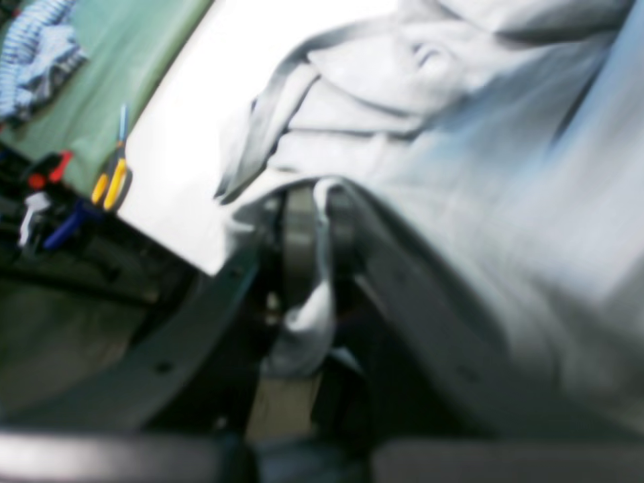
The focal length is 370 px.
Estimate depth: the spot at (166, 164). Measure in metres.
I'd say 0.497 metres.
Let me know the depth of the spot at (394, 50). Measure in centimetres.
Close to 36.6 centimetres.
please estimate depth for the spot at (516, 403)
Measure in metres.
I'd estimate 0.052 metres.
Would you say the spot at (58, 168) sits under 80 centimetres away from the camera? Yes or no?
Yes.
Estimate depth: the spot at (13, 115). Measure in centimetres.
I'd estimate 75.7 centimetres.
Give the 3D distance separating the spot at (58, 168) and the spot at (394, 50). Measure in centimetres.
Roughly 59.8 centimetres in a straight line.
